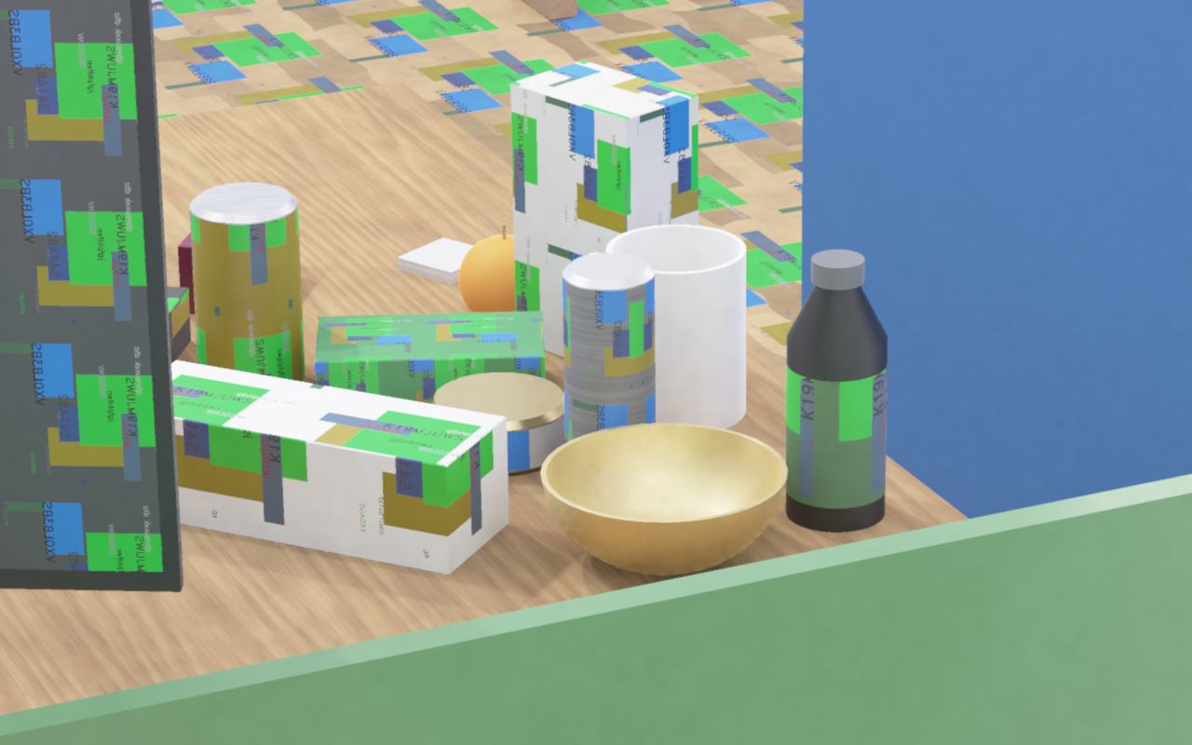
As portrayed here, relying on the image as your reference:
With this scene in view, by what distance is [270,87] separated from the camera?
569.4cm

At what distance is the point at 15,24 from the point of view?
2.037 meters

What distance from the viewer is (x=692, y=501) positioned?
239.6cm

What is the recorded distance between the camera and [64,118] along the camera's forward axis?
6.738 feet

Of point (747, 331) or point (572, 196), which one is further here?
point (747, 331)

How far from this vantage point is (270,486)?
7.764ft

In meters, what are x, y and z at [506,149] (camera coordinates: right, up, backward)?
(-0.117, 0.290, -5.444)

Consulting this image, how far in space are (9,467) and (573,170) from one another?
0.558m

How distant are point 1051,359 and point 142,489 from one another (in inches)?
40.87

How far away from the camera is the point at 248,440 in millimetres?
2362

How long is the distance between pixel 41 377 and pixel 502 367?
0.479 metres

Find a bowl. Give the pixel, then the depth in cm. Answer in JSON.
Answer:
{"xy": [664, 494], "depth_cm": 240.0}

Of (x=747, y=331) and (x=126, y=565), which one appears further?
(x=747, y=331)

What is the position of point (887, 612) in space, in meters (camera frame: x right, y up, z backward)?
(0.144, -0.118, -2.062)

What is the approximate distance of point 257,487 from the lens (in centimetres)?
237.1

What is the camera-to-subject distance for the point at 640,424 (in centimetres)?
240.4

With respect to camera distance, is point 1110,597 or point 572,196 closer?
point 1110,597

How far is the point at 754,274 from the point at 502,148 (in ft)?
1.844
